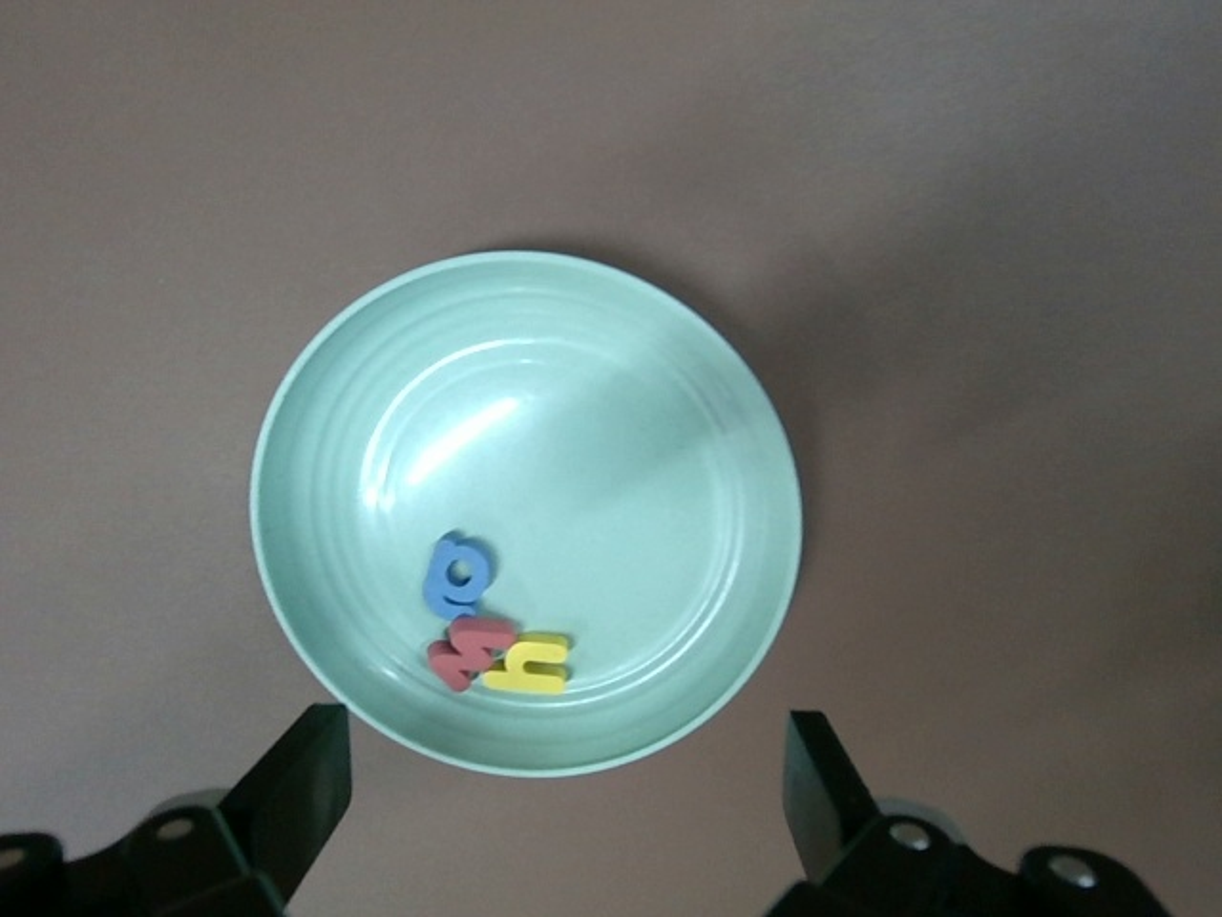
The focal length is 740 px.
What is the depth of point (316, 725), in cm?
13.6
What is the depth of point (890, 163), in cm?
25.8
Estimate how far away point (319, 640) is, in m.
0.284
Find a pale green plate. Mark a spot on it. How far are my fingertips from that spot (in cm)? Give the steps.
Where the fingertips would meet: at (570, 746), depth ~ 16.4 cm
Pale green plate: at (527, 402), depth ~ 27.6 cm
Forward = object depth - fingertip depth = 27.6 - 16.4 = 11.2 cm
Right of the fingertips ~ -2.3 cm
Down from the fingertips ~ -8.6 cm
Distance = sqrt(forward**2 + right**2 + down**2) = sqrt(11.2**2 + (-2.3)**2 + (-8.6)**2) = 14.3 cm
